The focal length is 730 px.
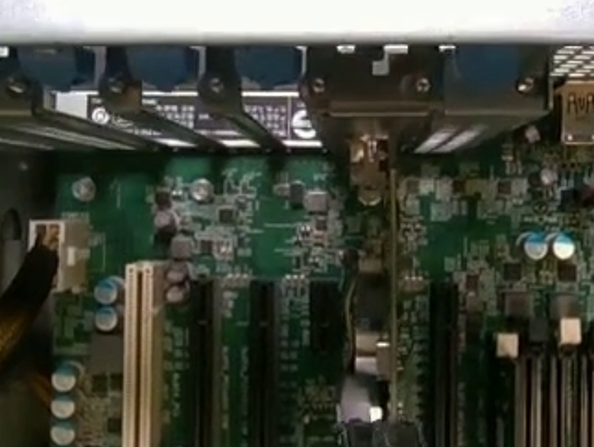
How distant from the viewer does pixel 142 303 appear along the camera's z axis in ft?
0.802

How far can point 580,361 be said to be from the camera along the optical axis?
24.2cm

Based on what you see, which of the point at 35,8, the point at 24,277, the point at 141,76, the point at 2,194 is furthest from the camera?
the point at 2,194

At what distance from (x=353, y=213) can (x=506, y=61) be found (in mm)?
129

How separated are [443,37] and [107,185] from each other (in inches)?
7.09

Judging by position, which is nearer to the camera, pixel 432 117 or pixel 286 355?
pixel 432 117

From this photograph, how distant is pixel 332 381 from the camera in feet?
0.837

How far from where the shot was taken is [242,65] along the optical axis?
0.133 meters

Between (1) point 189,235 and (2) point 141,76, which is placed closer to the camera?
(2) point 141,76

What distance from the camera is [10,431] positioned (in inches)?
9.74

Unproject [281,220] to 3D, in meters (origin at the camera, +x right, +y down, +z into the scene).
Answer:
(-0.005, -0.001, 0.255)

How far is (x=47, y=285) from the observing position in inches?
8.19

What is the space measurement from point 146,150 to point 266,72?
127mm

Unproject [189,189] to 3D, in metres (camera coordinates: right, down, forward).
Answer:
(-0.038, -0.012, 0.257)

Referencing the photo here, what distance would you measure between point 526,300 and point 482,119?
117 millimetres

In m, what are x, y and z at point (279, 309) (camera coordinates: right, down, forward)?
(-0.006, 0.029, 0.252)

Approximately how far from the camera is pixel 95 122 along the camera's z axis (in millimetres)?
180

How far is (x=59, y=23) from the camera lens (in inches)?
4.12

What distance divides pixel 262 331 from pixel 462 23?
16.8 cm

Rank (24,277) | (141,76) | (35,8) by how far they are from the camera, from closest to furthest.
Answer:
(35,8)
(141,76)
(24,277)

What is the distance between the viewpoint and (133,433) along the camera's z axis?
0.809 feet

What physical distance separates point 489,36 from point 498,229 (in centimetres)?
15.7

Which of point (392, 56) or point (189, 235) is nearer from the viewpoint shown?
point (392, 56)
